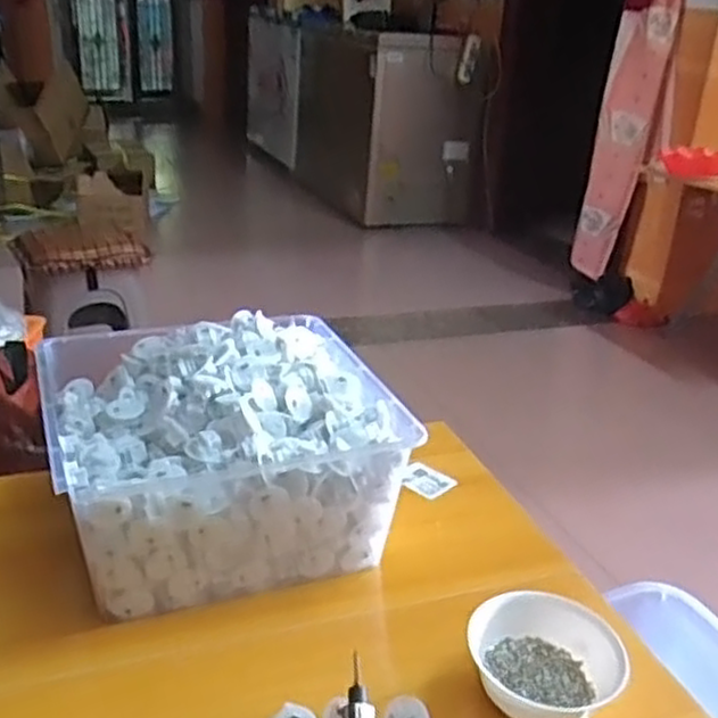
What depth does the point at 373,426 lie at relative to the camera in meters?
0.728

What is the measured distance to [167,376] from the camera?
756 millimetres

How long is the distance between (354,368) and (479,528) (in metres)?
0.203

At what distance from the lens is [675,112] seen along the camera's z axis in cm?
228.6

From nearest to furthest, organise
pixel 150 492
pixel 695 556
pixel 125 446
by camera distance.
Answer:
pixel 150 492, pixel 125 446, pixel 695 556

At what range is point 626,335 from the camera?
2.426 meters

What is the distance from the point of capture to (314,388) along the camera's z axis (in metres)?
0.778

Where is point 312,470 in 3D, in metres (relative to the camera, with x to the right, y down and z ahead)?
(-0.038, 0.091, 0.663)

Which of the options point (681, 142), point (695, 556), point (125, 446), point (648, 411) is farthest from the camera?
point (681, 142)

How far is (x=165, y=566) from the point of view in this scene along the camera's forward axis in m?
0.648

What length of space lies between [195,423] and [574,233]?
2158 mm

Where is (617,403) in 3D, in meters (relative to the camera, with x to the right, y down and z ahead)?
(0.693, 0.119, 2.193)

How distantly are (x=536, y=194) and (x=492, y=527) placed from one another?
222.1 cm

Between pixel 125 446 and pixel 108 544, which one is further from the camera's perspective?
pixel 125 446

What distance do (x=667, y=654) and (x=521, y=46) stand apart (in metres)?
2.202

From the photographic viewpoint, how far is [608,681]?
2.002 ft

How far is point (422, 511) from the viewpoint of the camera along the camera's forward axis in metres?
0.840

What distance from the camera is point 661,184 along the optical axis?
2354 millimetres

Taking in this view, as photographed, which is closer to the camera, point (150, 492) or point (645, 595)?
point (150, 492)

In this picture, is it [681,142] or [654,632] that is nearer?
[654,632]

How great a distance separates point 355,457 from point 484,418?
162.3 cm

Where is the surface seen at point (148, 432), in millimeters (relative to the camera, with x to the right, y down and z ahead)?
(-186, 65, 720)

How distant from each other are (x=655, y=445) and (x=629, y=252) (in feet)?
2.408
